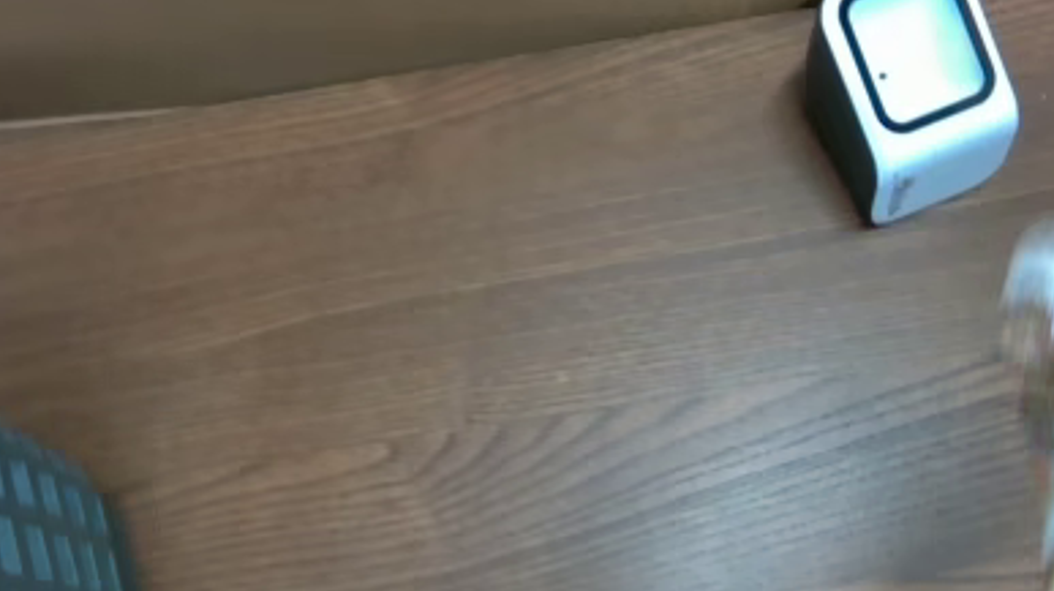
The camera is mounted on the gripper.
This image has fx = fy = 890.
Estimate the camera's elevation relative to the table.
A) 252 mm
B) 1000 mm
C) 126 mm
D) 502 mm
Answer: D) 502 mm
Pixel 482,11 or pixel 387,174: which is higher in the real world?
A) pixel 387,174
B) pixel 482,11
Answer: B) pixel 482,11
